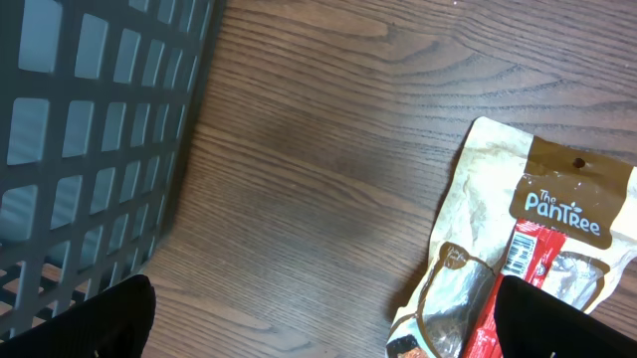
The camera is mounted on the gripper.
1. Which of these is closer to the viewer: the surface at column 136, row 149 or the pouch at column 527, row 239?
surface at column 136, row 149
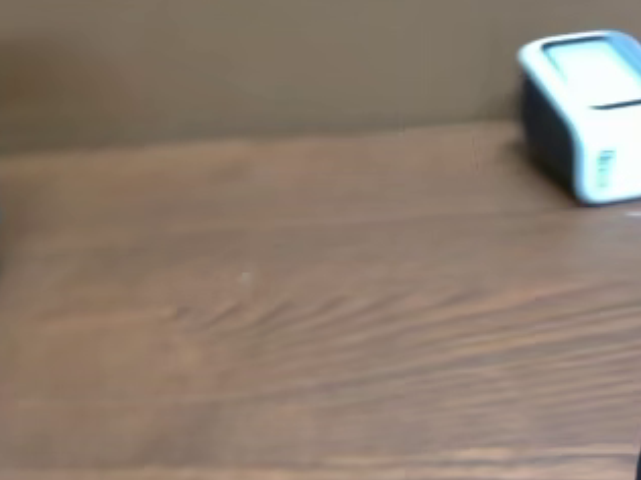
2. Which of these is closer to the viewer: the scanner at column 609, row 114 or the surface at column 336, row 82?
scanner at column 609, row 114
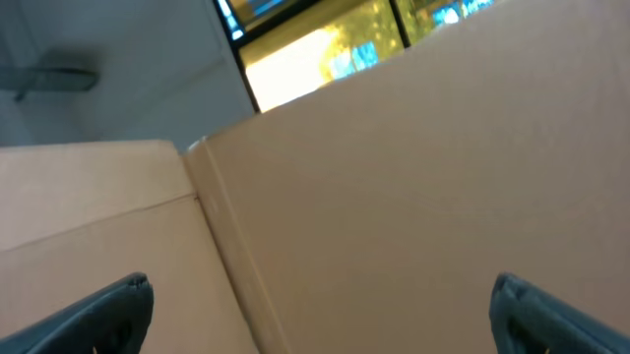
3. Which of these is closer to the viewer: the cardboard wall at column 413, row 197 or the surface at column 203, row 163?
cardboard wall at column 413, row 197
